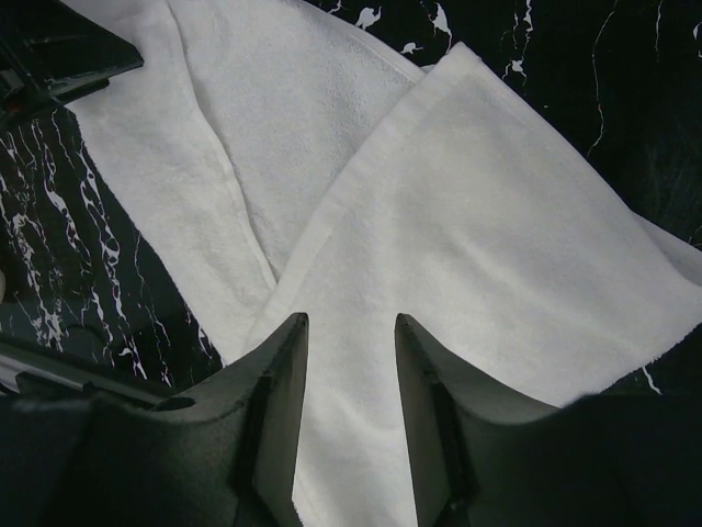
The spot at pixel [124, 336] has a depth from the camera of 16.6 inches.
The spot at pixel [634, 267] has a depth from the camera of 8.3 inches.
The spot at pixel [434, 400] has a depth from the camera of 3.1 inches.
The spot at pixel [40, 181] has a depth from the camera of 16.0 inches.
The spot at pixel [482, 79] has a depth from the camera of 8.5 inches.
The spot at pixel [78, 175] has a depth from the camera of 14.9 inches.
